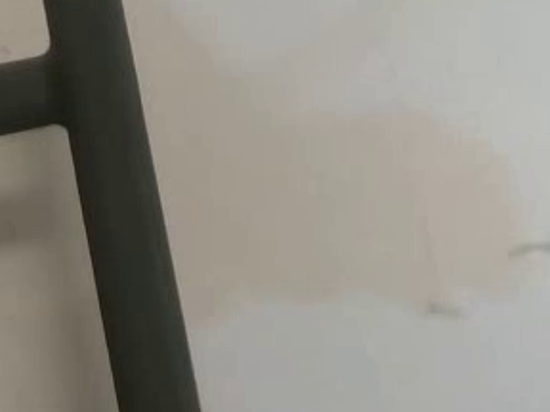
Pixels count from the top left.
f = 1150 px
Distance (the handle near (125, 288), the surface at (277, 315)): 73 millimetres
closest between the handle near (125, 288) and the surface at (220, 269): the handle near (125, 288)
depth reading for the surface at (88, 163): 213 millimetres
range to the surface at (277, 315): 275 millimetres
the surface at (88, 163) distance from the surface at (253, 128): 77 millimetres
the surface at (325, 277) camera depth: 276 millimetres
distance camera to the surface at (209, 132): 283 millimetres
